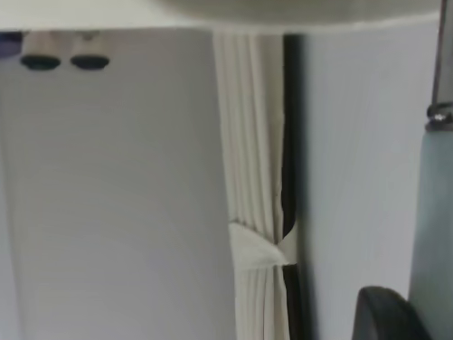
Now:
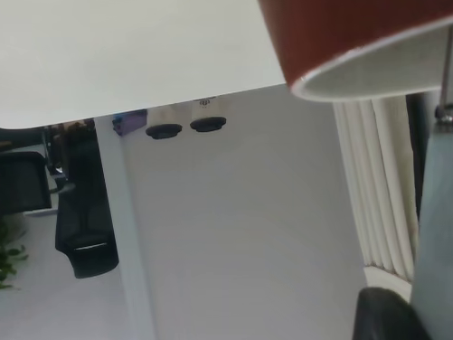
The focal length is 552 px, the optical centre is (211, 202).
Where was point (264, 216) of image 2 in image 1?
[139, 165]
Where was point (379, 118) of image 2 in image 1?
[259, 81]
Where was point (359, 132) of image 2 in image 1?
[239, 92]
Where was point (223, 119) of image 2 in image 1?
[107, 59]
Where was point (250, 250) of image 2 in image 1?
[121, 198]
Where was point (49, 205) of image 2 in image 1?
out of view
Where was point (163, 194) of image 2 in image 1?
[34, 131]
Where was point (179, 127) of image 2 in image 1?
[58, 61]
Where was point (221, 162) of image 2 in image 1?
[101, 104]
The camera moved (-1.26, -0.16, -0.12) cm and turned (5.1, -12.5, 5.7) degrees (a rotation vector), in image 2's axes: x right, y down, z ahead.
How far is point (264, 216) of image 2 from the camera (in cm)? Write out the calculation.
In image 1: (139, 165)
Lens distortion: small
With the camera's turn undone = (139, 165) rotated by (-5.1, 12.5, -5.7) degrees = (259, 216)
Parallax in x = 259 - 264 = -5 px, too small to triangulate
Depth by eye ≈ 147.5 cm
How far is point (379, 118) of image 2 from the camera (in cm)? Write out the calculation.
In image 1: (259, 81)
Lens distortion: small
With the camera's turn undone = (259, 81) rotated by (-5.1, 12.5, -5.7) degrees = (372, 117)
Parallax in x = 372 - 379 = -7 px, too small to triangulate
Depth by eye ≈ 122.2 cm
